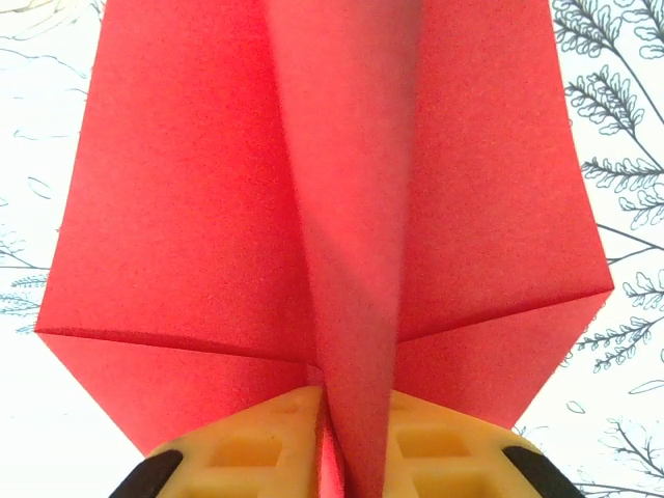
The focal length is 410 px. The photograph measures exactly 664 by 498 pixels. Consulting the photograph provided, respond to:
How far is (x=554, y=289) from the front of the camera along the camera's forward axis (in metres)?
0.09

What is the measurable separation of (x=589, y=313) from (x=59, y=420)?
0.12m

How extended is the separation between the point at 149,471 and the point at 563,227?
3.44 inches

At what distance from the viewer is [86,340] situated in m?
0.09

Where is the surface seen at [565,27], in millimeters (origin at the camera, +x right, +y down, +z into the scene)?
(44, -43, 77)

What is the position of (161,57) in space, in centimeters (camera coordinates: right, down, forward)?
(-3.2, -3.6, 7.5)

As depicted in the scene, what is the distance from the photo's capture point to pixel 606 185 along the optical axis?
85 mm

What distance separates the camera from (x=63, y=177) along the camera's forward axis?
0.265 ft

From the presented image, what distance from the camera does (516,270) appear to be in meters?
0.09

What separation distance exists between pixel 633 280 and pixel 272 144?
8.5 cm

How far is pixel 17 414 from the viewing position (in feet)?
0.31

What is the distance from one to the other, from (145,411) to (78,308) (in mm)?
27

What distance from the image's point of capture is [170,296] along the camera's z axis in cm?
8.4

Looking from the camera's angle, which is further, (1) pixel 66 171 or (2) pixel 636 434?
(2) pixel 636 434

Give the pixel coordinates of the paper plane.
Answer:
(341, 208)

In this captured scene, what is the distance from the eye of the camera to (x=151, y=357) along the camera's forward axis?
0.283 ft
